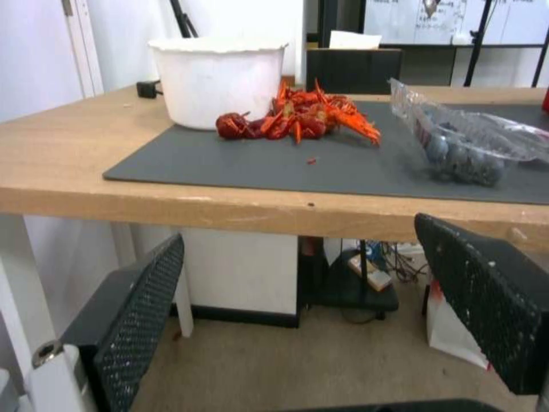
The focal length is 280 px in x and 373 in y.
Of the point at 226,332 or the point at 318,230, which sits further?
the point at 226,332

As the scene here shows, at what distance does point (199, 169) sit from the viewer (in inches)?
12.67

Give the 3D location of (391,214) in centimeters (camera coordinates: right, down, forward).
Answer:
(10.6, 0.5, 24.7)

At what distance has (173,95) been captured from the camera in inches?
16.93

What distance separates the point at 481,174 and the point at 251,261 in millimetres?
896

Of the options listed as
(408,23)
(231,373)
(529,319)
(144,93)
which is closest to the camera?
(529,319)

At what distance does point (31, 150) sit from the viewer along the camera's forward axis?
0.38 m

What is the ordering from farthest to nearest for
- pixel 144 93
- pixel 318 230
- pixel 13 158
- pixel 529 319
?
1. pixel 144 93
2. pixel 13 158
3. pixel 318 230
4. pixel 529 319

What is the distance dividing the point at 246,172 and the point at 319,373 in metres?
0.88

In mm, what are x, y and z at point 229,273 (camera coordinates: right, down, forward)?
(-170, 199, 1136)

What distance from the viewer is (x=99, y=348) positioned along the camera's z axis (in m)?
0.07

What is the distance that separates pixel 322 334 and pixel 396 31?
1994 millimetres

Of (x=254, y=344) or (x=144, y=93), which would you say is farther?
(x=254, y=344)

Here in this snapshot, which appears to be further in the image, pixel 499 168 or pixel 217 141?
pixel 217 141

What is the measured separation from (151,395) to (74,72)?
793 mm

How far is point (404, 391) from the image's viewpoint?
3.192 ft

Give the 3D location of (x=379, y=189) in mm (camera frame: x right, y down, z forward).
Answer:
(108, -14, 280)

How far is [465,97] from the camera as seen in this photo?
0.66m

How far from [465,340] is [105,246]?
1.30m

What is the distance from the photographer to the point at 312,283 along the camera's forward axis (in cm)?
126.9

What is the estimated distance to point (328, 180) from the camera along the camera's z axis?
295mm

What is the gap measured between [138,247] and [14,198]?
0.83 metres

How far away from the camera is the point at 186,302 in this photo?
111.2cm
